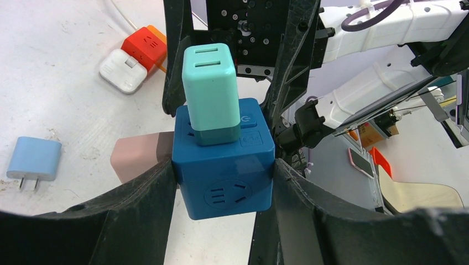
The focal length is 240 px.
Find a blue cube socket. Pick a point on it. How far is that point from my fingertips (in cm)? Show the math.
Where the fingertips would meet: pixel (225, 162), depth ≈ 14.9 cm
Blue cube socket: pixel (224, 177), depth ≈ 13.9 cm
Ahead = object depth − fingertip depth = 13.9 − 14.9 = -1.0 cm
Right of the fingertips ≈ 0.0 cm
Down from the fingertips ≈ 0.8 cm
Total distance = √(ahead² + right² + down²) = √((-1.0)² + 0.0² + 0.8²) = 1.3 cm
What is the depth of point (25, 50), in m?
0.341
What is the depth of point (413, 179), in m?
2.221
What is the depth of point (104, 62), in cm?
38.6
